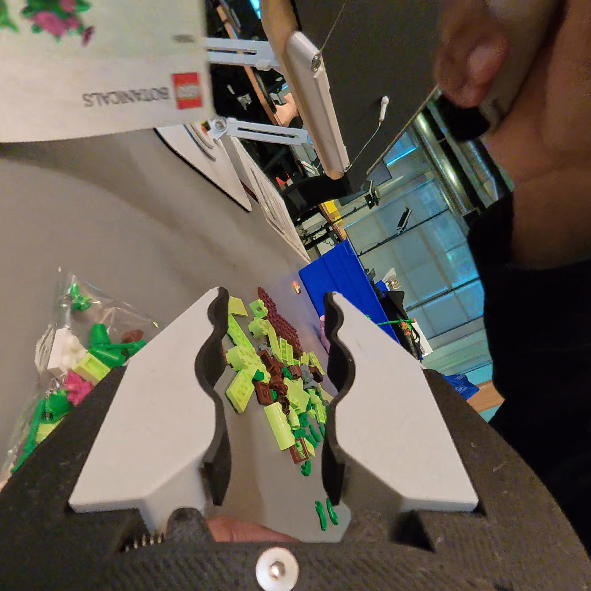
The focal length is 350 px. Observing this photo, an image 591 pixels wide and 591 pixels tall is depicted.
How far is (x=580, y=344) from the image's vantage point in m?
0.19

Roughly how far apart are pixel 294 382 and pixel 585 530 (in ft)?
0.74

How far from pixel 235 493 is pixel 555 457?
8.29 inches

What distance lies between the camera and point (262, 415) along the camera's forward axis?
0.788 feet

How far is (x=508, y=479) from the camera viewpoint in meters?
0.07

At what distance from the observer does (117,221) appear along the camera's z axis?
0.638ft

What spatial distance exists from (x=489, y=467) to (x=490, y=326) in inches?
7.34

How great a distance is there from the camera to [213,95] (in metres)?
2.68

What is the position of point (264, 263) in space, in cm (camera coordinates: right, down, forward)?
(-4.0, -3.8, 45.4)

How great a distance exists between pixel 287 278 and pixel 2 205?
417 millimetres

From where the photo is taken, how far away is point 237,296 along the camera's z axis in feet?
1.01

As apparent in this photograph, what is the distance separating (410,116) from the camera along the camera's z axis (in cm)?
57.6

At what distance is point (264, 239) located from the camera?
51.6 cm

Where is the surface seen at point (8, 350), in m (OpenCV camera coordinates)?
(-0.088, 0.017, 0.104)

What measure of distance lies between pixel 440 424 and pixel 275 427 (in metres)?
0.18

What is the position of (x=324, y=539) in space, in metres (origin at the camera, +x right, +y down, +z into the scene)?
(0.020, 0.171, 0.233)

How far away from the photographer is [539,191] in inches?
7.25
